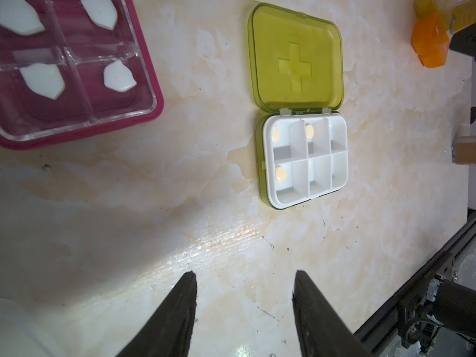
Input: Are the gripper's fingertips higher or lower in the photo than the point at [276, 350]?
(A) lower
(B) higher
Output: (B)
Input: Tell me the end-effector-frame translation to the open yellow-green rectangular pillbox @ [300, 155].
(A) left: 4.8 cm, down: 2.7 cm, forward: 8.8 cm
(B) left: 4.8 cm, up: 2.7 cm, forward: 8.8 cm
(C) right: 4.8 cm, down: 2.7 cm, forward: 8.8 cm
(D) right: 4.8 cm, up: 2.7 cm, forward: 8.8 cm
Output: (D)
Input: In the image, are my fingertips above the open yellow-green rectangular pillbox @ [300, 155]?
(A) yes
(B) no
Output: (B)
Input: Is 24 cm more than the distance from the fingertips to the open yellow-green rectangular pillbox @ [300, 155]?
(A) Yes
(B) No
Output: (A)
